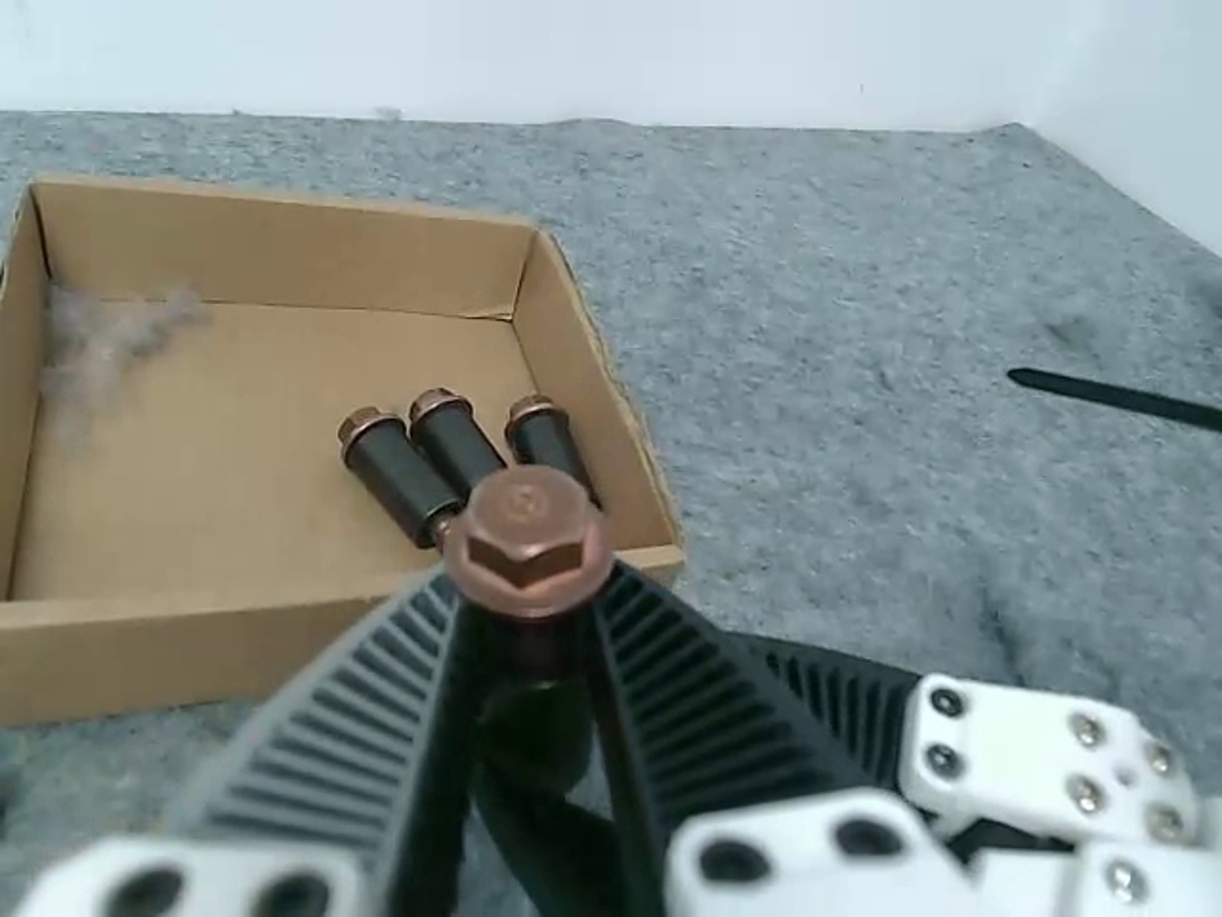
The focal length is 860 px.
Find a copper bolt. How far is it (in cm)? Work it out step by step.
Pixel: (520, 541)
Endpoints: (478, 605), (581, 487)
Span in the image = √((581 - 478)² + (605 - 487)²) = 157 px
Real span ≈ 2.2 cm
Depth = focal length × real span / span in the image = 860 × 2.2 / 157 = 12.1 cm
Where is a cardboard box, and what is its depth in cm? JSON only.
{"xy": [289, 251], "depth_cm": 31.6}
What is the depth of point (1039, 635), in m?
0.31
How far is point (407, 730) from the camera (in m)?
0.09
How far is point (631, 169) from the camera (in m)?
0.49
